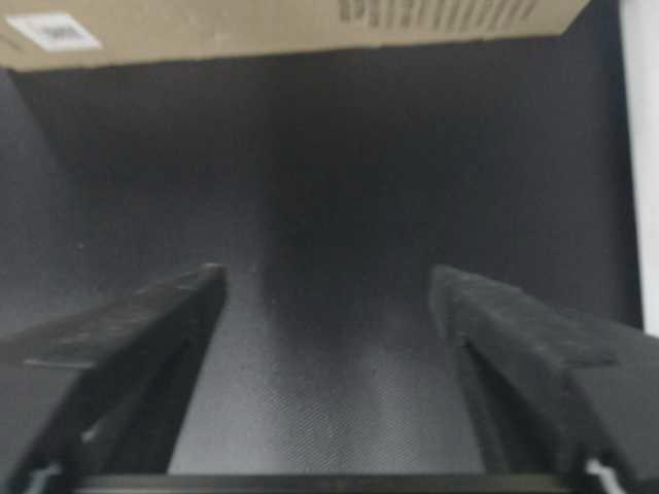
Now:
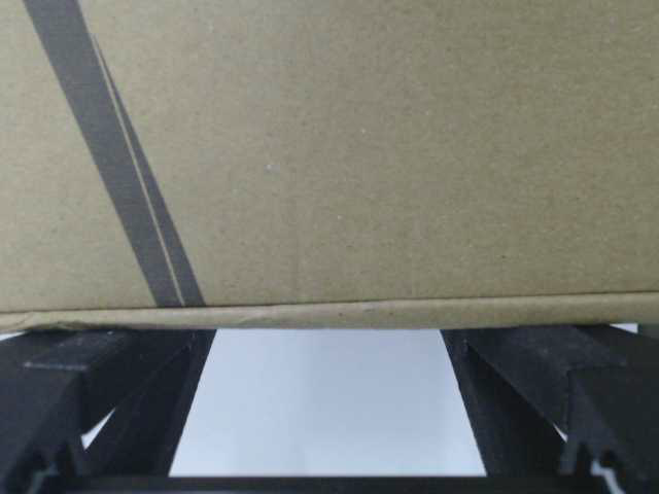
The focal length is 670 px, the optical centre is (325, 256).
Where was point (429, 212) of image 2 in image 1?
out of view
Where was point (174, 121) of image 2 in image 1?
out of view
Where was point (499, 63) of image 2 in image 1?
out of view
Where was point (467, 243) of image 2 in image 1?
out of view
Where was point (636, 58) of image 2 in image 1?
out of view
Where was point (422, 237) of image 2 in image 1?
out of view
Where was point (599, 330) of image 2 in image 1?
on the gripper
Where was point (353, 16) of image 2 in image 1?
out of view
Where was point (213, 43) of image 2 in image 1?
out of view
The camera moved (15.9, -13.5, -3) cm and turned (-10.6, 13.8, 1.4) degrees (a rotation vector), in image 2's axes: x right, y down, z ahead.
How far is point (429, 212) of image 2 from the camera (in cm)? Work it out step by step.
Match in image 1: out of view, so can't triangulate
Depth ~ 10.2 cm
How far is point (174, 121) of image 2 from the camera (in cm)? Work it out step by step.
Match in image 1: out of view, so can't triangulate
Depth ~ 9.6 cm
